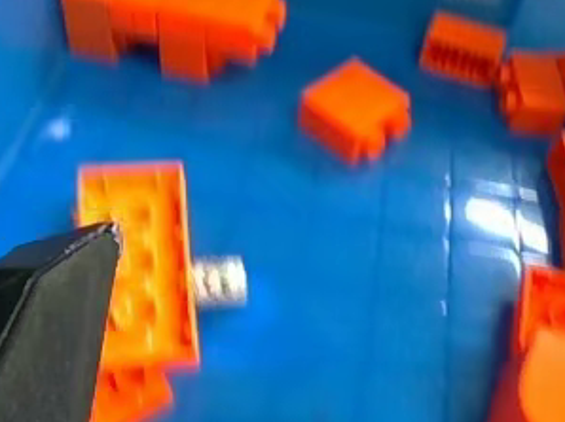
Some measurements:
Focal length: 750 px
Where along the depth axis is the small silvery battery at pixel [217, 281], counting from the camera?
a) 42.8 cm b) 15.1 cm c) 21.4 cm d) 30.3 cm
c
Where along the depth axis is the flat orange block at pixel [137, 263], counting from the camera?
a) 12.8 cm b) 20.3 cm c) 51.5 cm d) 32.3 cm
b
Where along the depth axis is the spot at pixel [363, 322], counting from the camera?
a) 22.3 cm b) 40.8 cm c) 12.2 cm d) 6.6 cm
a
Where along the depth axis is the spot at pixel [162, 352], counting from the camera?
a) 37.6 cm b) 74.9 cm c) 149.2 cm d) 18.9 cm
d
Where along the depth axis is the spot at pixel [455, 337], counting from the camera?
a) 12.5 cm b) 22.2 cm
b
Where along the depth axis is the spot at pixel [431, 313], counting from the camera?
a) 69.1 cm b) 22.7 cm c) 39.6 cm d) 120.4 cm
b
